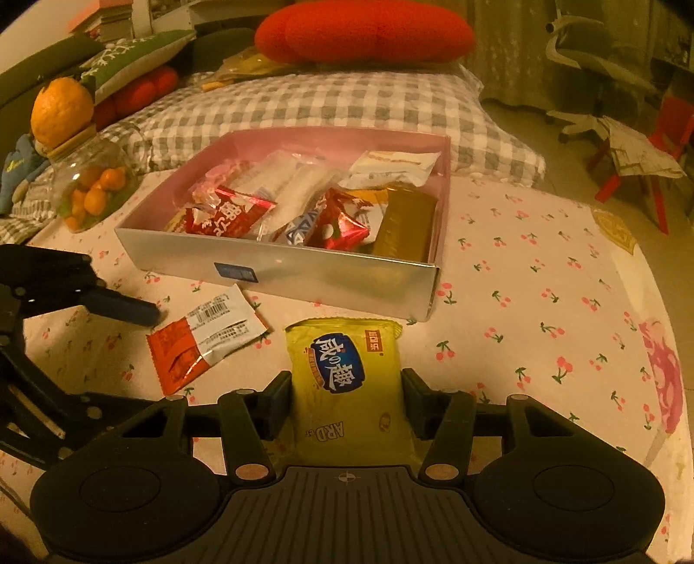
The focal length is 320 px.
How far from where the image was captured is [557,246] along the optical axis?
0.754 feet

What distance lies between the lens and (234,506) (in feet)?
0.150

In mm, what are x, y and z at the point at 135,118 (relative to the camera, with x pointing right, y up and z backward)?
(-455, 387, -502)

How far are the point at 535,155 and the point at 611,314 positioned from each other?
0.681ft

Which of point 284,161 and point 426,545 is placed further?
point 284,161

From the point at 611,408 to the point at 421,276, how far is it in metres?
0.144

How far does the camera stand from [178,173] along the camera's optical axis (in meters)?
0.275

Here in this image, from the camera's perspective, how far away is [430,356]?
0.576 ft

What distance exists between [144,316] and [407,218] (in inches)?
7.80

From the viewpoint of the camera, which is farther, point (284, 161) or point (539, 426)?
point (284, 161)

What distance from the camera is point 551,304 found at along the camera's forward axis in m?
0.192

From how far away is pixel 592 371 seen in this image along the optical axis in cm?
15.5

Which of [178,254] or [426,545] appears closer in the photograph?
[426,545]

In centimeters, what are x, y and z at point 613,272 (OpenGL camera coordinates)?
(22.9, 2.3, -20.9)

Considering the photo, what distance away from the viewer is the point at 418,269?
16.2 cm

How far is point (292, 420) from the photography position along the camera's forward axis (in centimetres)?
12.3

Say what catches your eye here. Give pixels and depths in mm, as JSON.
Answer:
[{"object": "yellow snack pack", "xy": [351, 390], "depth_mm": 129}, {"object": "red cushion", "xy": [364, 34], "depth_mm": 333}, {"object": "grey checked pillow", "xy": [303, 104], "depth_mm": 335}]

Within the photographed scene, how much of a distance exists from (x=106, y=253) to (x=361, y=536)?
371 mm
